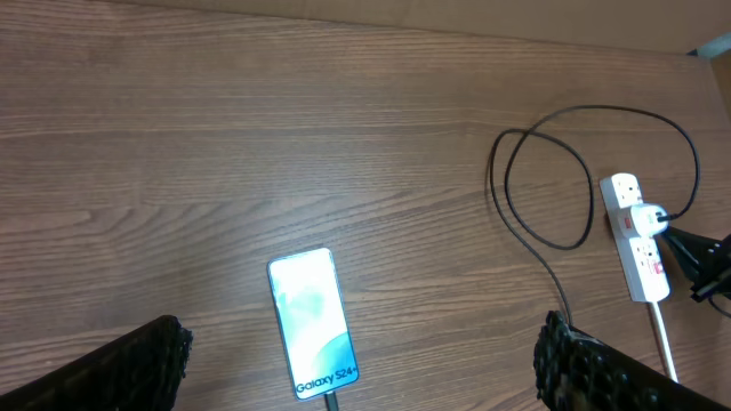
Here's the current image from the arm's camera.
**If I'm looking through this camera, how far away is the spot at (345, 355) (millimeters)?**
It's roughly 429 millimeters from the lens.

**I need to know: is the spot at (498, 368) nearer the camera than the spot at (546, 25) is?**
Yep

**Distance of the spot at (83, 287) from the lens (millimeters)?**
374 millimeters or so.

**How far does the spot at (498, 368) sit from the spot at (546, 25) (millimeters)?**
Approximately 547 millimeters.

